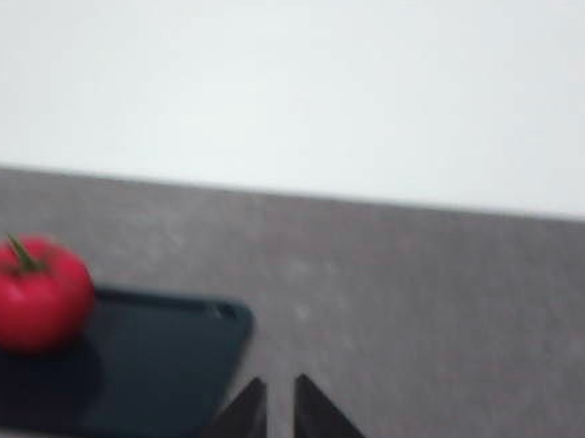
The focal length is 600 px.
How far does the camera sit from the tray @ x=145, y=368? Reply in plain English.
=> I'd say 40 centimeters.
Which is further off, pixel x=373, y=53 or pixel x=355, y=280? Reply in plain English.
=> Pixel x=373, y=53 is the farther one.
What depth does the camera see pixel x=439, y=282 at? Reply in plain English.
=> 56 centimeters from the camera.
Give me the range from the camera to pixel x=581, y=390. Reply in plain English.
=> The depth is 42 centimeters.
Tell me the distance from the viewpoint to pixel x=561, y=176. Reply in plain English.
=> About 71 centimeters.
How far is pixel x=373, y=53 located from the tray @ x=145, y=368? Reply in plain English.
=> That's roughly 44 centimeters.
